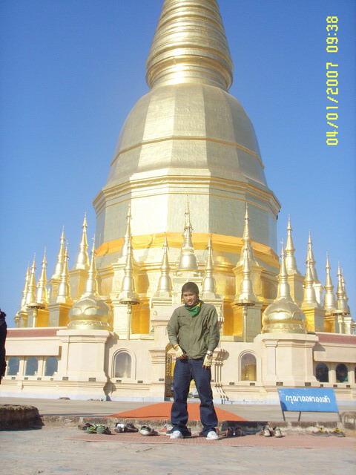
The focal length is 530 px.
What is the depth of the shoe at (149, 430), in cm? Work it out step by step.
Edge pixels: (139, 429), (157, 433)
Actual span parallel to the image plane ≈ 20.8 cm
Span in pixels = √((157 - 139)² + (433 - 429)²) = 18 px
Distance = focal length × actual span / span in pixels = 530 × 20.8 / 18 = 612.4 cm
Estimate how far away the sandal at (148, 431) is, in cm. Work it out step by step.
Edge pixels: (139, 429), (157, 434)
Actual span parallel to the image plane ≈ 20.9 cm
Span in pixels = √((157 - 139)² + (434 - 429)²) = 19 px
Distance = focal length × actual span / span in pixels = 530 × 20.9 / 19 = 583.0 cm
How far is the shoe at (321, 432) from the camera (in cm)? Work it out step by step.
Edge pixels: (312, 431), (328, 432)
Actual span parallel to the image plane ≈ 19.3 cm
Span in pixels = √((328 - 312)² + (432 - 431)²) = 16 px
Distance = focal length × actual span / span in pixels = 530 × 19.3 / 16 = 639.3 cm
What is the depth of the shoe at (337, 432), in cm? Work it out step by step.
Edge pixels: (328, 431), (345, 434)
Actual span parallel to the image plane ≈ 20.2 cm
Span in pixels = √((345 - 328)² + (434 - 431)²) = 17 px
Distance = focal length × actual span / span in pixels = 530 × 20.2 / 17 = 629.8 cm
